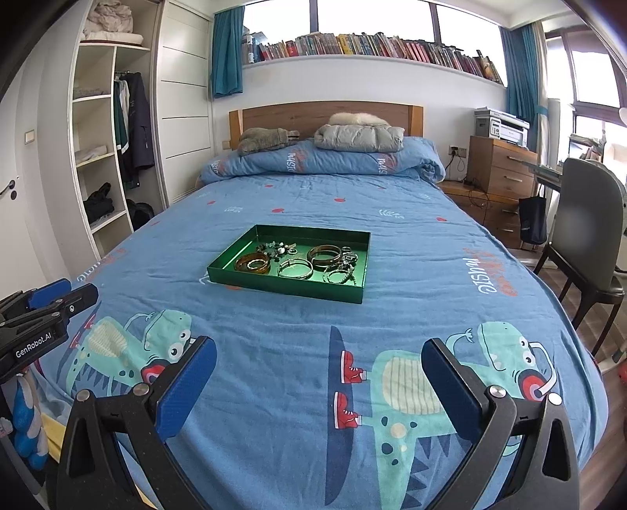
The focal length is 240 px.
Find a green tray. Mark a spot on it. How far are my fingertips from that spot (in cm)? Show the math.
Where the fingertips would meet: pixel (321, 334), depth ≈ 12.9 cm
Green tray: pixel (282, 285), depth ≈ 41.1 cm
Forward = object depth − fingertip depth = 41.1 − 12.9 = 28.2 cm
Right of the fingertips ≈ -6.4 cm
Down from the fingertips ≈ -0.7 cm
Distance = √(forward² + right² + down²) = √(28.2² + (-6.4)² + (-0.7)²) = 28.9 cm
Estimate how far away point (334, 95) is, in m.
1.55
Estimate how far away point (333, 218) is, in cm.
74.5
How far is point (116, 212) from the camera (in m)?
1.07
